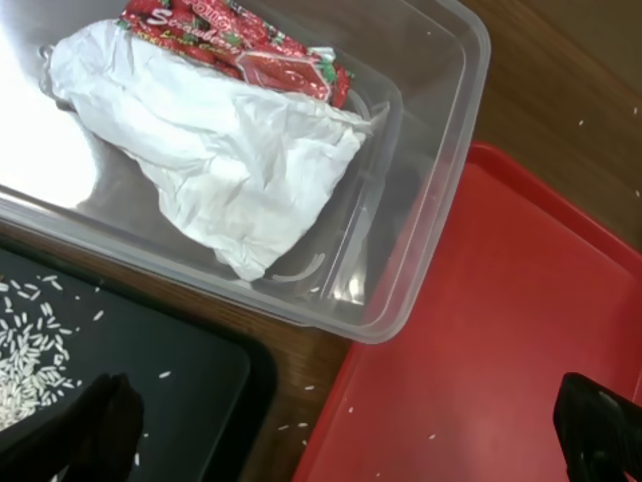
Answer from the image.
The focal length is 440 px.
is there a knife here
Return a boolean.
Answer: False
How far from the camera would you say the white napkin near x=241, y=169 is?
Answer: 26.1 centimetres.
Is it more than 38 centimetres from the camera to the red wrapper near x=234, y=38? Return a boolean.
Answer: False
